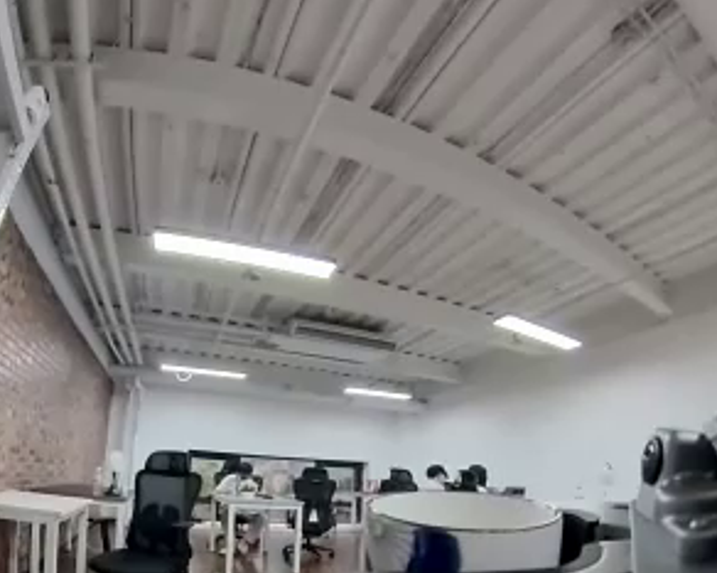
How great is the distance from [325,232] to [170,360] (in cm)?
242.8

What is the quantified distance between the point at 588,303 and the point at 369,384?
262.1 centimetres

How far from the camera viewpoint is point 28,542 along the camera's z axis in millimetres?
1458

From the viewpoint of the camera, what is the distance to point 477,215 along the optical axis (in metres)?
2.741

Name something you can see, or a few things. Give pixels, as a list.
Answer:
- cup [465, 527]

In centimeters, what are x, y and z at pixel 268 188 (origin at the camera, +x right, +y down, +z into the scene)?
(-55.7, -65.5, 245.3)

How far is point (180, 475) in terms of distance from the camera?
6.035 ft

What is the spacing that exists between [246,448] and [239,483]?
0.954 metres

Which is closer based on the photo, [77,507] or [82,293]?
[77,507]

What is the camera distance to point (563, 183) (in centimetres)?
246.7

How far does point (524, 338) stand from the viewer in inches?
163.77

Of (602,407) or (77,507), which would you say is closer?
(77,507)

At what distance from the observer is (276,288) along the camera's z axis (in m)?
3.066

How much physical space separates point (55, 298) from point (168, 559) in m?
2.052

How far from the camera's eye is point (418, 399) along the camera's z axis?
4797mm

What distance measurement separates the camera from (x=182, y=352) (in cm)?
393.9

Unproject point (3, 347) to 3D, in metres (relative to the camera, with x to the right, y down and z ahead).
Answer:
(-1.916, 0.189, 1.458)

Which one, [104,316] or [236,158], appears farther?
[104,316]
